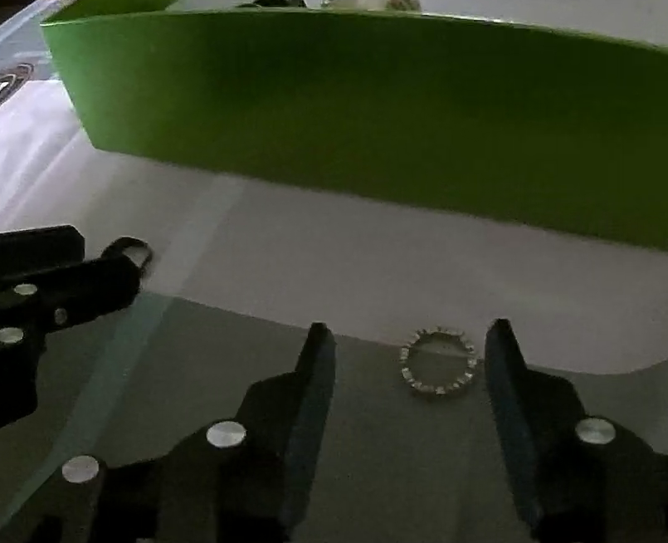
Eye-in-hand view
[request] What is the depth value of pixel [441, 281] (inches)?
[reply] 6.4 in
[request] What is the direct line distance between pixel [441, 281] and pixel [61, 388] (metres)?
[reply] 0.136 m
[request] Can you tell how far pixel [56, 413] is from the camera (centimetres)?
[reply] 15.2 cm
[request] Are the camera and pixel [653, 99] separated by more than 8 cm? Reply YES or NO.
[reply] YES
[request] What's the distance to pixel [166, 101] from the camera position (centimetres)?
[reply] 18.7 cm
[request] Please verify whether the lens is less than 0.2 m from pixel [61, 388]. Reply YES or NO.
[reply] YES
